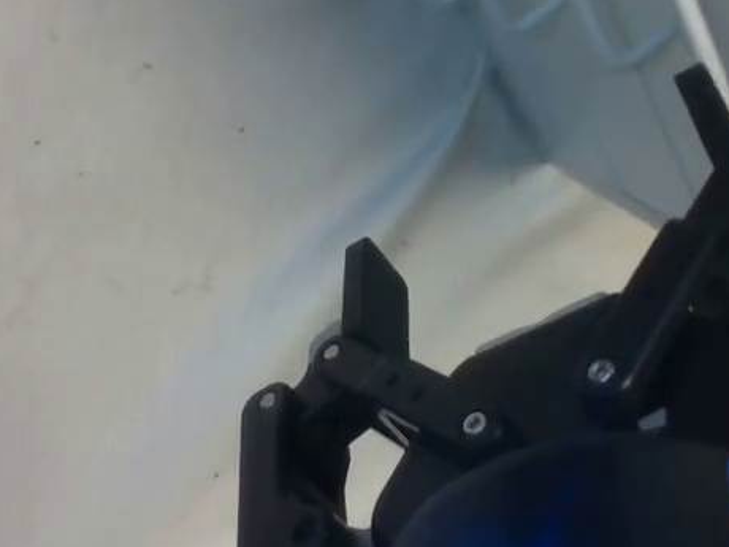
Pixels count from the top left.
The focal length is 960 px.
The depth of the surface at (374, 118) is 54.0 cm.
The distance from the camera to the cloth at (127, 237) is 52.0 cm.
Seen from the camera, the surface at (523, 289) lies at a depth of 62.0 cm.
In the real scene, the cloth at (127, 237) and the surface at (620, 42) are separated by 28.1 cm, point to point.
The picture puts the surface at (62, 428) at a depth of 55.0 cm.
